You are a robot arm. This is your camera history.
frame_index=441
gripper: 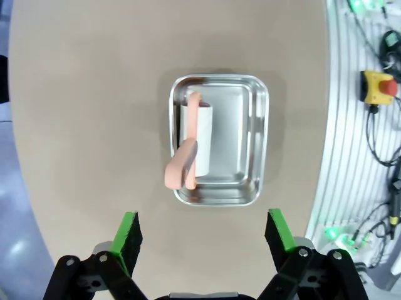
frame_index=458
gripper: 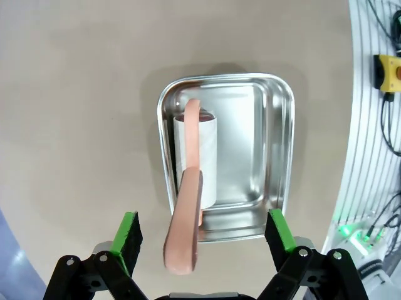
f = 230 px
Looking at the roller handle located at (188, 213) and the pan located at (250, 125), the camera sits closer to the roller handle.
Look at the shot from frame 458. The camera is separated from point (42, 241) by 32.7 cm.
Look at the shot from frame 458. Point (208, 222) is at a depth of 27.8 cm.
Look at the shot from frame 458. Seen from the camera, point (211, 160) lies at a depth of 23.5 cm.
